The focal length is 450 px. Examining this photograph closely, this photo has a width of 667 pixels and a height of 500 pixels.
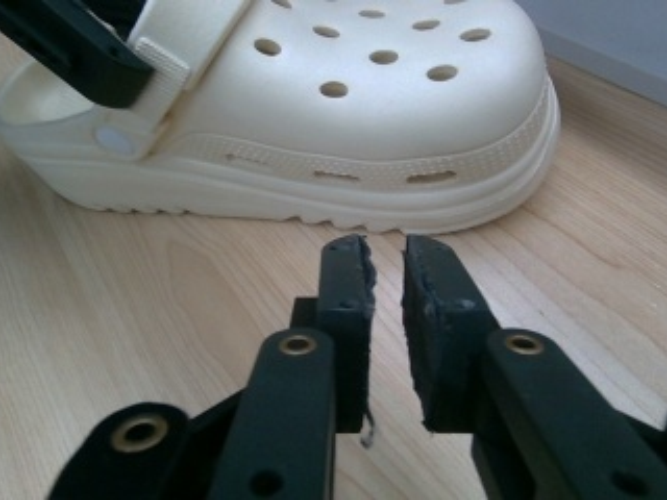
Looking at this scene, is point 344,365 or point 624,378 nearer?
point 344,365

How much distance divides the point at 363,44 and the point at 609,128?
11.6 cm

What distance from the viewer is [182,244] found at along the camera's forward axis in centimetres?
22.0

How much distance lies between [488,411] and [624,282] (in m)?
0.123

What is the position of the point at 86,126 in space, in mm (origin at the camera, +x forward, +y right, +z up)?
(194, -104, 53)

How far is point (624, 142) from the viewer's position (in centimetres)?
19.1

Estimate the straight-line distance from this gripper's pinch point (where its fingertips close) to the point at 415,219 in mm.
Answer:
81

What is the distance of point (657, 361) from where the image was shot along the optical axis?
14.8 centimetres

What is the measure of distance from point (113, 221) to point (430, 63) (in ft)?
0.577

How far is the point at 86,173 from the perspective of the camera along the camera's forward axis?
0.722 ft

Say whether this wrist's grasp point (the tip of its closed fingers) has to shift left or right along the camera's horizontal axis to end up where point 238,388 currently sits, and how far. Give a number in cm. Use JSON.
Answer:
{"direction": "left", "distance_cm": 4.9}

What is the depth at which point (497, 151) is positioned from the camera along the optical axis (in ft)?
0.550

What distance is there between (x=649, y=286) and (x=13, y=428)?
0.260 metres

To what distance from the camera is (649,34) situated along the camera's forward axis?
0.207 m

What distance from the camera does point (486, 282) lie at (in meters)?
0.176

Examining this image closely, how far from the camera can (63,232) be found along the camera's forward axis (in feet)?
0.800

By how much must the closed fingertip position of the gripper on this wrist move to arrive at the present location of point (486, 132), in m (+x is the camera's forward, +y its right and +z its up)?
(0.051, 0.043, 0.049)

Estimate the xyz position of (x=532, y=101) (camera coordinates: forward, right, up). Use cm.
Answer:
(16.6, 7.4, 5.6)

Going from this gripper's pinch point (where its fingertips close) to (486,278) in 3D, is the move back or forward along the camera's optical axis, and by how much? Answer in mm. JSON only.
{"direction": "forward", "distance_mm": 64}

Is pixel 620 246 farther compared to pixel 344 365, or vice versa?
pixel 620 246

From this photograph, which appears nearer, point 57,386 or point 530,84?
point 530,84

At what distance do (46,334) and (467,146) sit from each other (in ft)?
0.670

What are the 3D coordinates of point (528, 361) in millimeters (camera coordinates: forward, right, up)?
(67, 29, -17)

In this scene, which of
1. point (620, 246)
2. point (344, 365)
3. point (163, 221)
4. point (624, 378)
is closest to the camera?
point (344, 365)

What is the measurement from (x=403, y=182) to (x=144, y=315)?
0.129 metres

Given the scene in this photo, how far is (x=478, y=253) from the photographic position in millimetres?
182

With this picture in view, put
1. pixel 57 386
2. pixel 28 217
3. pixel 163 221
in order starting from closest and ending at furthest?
pixel 57 386 < pixel 163 221 < pixel 28 217
